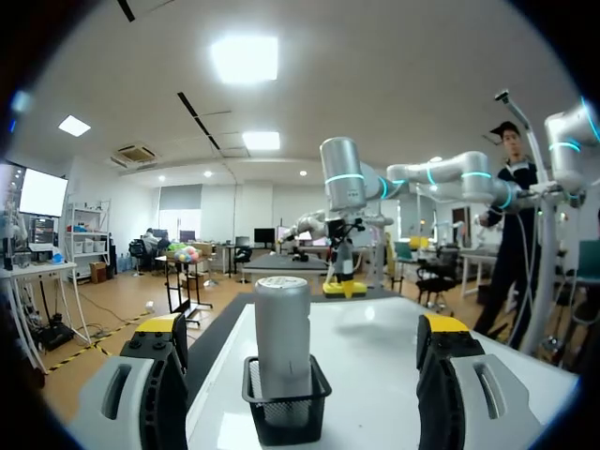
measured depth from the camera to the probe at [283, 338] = 14 cm
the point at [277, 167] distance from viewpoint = 424 cm
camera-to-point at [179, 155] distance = 321 cm
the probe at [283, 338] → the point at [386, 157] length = 423 cm
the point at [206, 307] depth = 240 cm
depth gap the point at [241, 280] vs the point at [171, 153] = 113 cm
